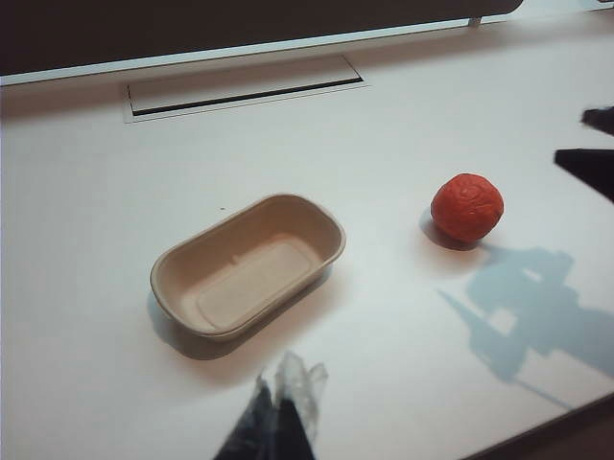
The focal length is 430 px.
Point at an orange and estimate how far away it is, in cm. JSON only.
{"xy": [467, 207], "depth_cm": 46.1}
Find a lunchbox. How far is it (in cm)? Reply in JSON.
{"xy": [248, 265], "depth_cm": 47.1}
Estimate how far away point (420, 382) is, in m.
0.393
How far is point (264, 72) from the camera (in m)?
0.752
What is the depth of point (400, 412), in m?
0.375
